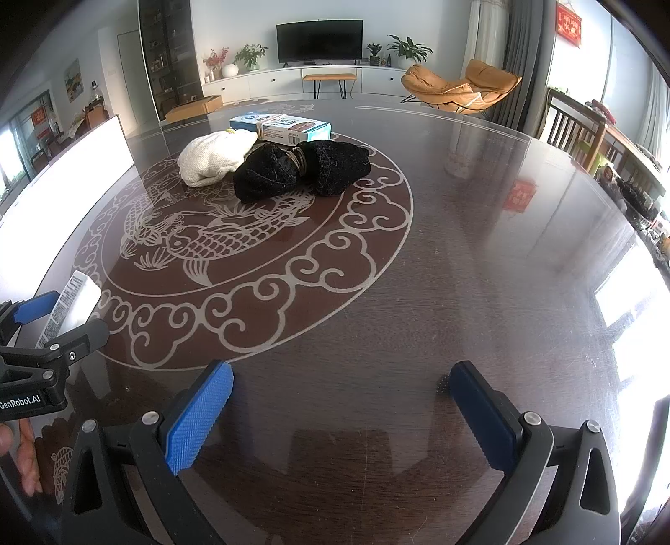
Does point (258, 283) appear deeper in the image than point (354, 139)? Yes or no?
No.
Does point (225, 457) appear deeper in the image than point (497, 217)? Yes or no?
No.
Does point (479, 395) appear deeper in the image than point (330, 344)? Yes or no?
No.
